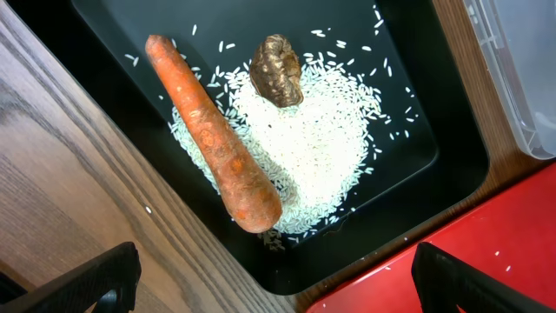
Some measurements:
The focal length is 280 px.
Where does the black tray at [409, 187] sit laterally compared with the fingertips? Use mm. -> right: 107 mm
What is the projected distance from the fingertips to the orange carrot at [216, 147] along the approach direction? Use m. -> about 0.092 m
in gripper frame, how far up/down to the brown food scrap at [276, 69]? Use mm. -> up: 47 mm
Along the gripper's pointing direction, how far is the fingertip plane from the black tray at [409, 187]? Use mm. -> about 124 mm
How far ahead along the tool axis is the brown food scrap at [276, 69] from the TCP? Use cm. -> about 9.6 cm
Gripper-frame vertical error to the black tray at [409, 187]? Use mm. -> down: 50 mm
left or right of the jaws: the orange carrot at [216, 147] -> left
